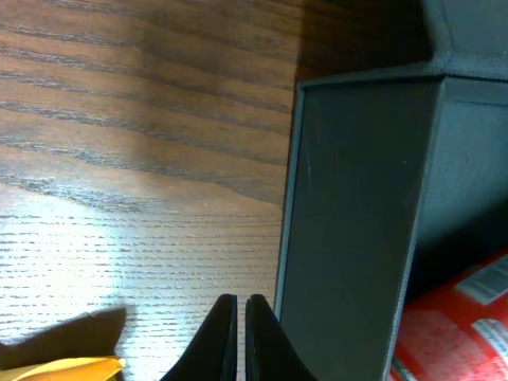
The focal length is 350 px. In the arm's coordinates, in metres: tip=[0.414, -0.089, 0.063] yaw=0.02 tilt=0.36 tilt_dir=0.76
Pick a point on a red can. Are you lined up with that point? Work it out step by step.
Red can: at (487, 329)
Going straight down, the gripper lands at: (196, 229)
Offset right in the image: about 0.118 m
Offset up in the image: about -0.037 m
Image right, in the arm's axes = (cos(yaw), sin(yaw)) = (cos(0.02), sin(0.02)) = (1.000, 0.020)
Image up, in the arm's axes = (-sin(yaw), cos(yaw)) = (-0.020, 1.000)
Move = offset right * image right + offset up * image up = 0.118 * (1.000, 0.020) + (-0.037) * (-0.020, 1.000) = (0.119, -0.035) m
Target = tip + move = (0.414, -0.089) + (0.119, -0.035) = (0.533, -0.124) m
Distance to move = sqrt(0.119^2 + (-0.035)^2) = 0.124 m
Lined up (within 0.02 m)? 0.124 >= 0.02, so no
